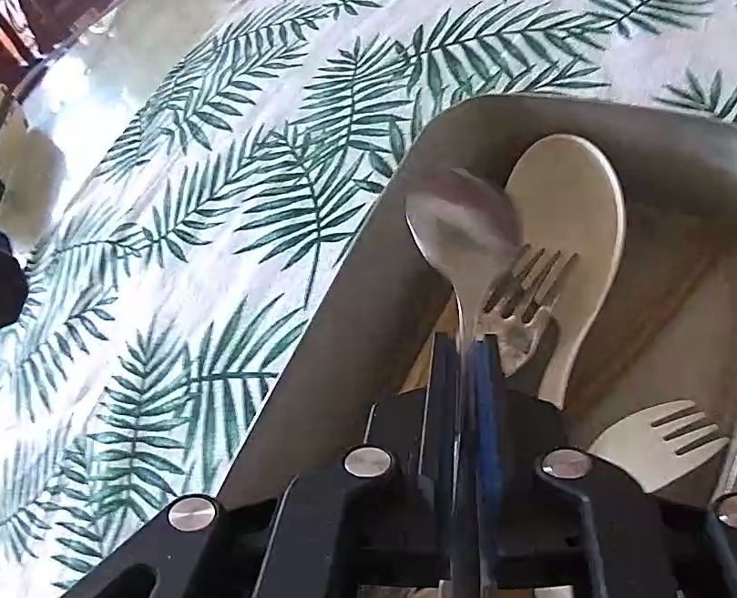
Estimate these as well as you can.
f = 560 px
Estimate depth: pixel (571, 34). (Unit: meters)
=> That's 0.253 m.
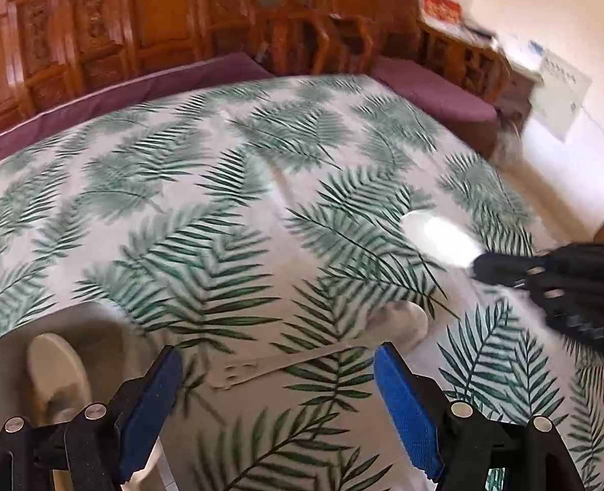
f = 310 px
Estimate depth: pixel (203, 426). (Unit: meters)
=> That's 0.169 m.
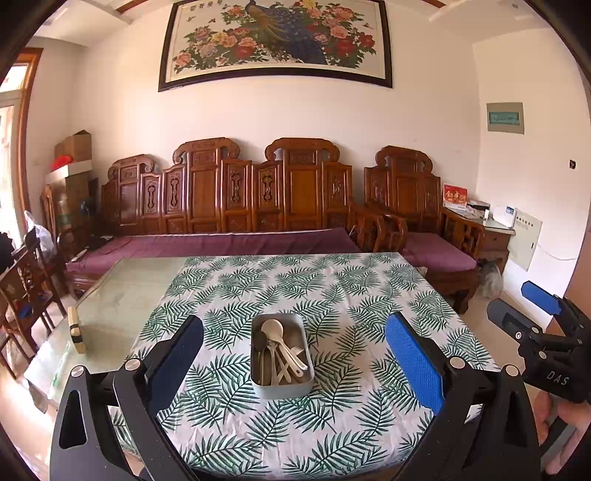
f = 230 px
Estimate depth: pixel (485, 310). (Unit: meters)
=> That's 1.260 m.
